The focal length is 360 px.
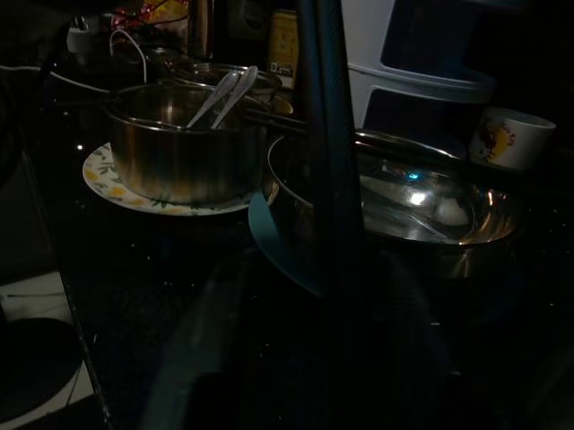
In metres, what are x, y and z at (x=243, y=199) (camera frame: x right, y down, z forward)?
(-0.038, -0.009, 0.337)

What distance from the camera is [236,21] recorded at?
2.247ft

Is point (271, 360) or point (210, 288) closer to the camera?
point (210, 288)

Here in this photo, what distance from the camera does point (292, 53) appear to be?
2.379 ft

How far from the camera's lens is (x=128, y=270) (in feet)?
0.80

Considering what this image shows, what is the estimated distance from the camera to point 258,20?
0.70 metres

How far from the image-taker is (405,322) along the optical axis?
0.07 meters

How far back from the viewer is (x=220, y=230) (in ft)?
0.97

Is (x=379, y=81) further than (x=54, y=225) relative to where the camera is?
Yes

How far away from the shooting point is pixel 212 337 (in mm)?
70

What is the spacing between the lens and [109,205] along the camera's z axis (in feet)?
1.01

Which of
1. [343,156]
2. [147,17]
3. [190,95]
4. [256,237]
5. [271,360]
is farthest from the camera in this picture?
[147,17]

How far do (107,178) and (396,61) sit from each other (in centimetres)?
34.9

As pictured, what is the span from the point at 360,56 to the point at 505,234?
291 mm

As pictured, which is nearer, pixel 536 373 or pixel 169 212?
pixel 536 373

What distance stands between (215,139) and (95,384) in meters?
0.19

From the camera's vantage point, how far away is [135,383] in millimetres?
176

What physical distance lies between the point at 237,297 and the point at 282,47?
732 mm

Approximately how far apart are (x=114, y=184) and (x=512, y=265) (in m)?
0.34

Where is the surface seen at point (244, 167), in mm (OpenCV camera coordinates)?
(-36, -37, 326)

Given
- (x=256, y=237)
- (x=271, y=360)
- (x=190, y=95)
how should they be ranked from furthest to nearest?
(x=190, y=95), (x=256, y=237), (x=271, y=360)

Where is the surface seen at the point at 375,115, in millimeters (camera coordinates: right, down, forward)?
(112, -116, 448)

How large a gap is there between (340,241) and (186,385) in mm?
40
